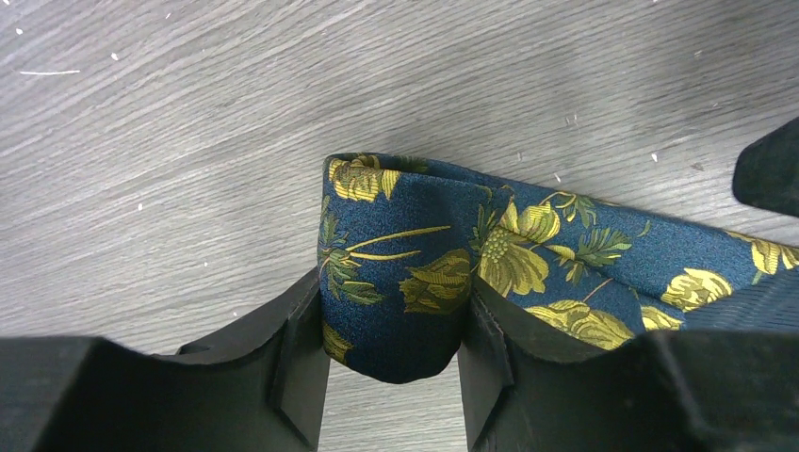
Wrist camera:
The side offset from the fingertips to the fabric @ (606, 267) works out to 8.3 cm to the right.
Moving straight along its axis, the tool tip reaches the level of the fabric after 0.7 cm.
